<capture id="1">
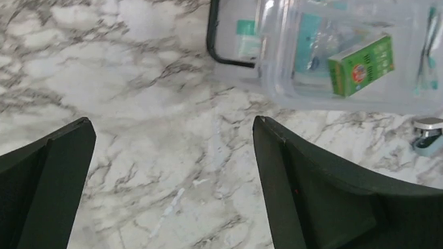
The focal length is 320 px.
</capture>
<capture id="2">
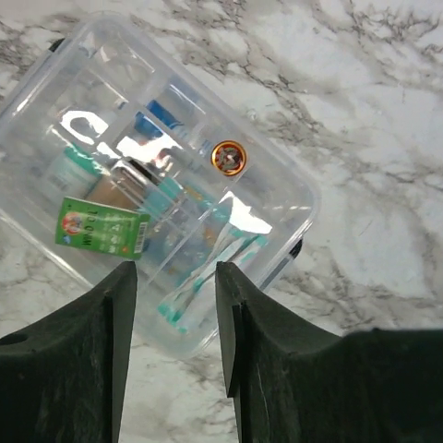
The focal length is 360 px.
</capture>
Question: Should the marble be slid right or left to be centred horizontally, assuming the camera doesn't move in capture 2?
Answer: left

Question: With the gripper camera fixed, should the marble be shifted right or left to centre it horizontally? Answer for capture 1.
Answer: right

